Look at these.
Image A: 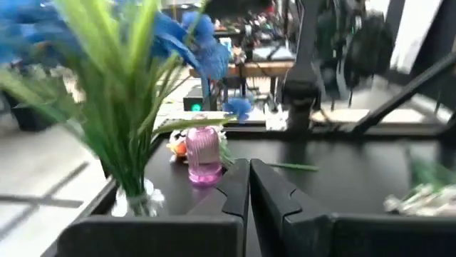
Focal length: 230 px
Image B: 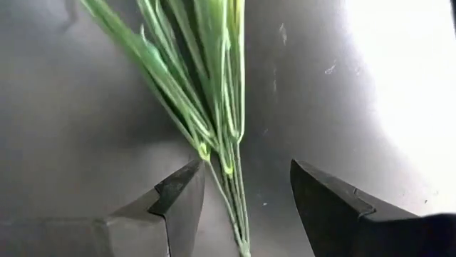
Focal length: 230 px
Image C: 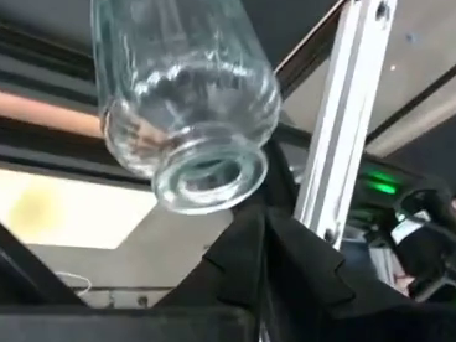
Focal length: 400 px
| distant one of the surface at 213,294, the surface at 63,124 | The surface at 63,124 |
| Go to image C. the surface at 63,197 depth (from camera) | 0.241 meters |
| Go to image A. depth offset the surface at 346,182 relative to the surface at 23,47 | 0.279 meters |
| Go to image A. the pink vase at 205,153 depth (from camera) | 0.422 meters |
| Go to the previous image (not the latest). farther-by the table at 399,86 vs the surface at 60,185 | 0.052 meters |
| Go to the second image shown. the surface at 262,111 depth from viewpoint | 0.143 meters |
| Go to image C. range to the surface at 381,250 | 0.398 meters |
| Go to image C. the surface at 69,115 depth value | 0.194 meters |
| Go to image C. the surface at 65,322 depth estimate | 0.034 meters |
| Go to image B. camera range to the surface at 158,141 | 0.125 meters |
